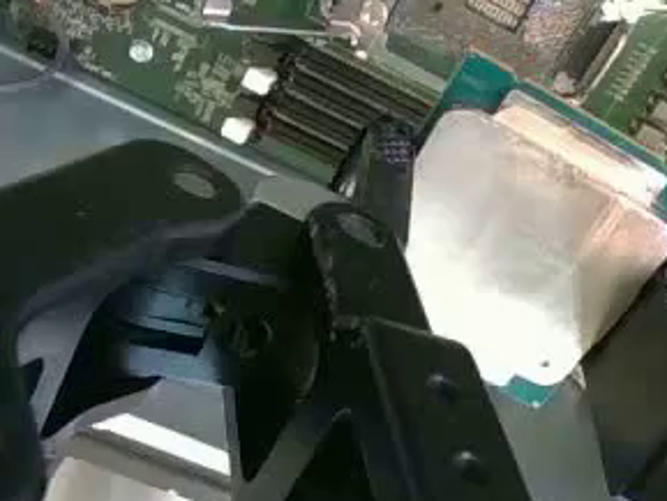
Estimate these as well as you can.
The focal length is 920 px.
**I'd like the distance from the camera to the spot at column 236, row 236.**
approximately 107 mm

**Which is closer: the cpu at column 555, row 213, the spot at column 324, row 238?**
the spot at column 324, row 238

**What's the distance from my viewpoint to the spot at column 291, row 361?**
approximately 104 mm

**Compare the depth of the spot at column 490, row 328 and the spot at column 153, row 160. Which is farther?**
the spot at column 490, row 328

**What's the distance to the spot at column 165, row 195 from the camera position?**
approximately 101 mm

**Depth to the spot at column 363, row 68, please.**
approximately 317 mm

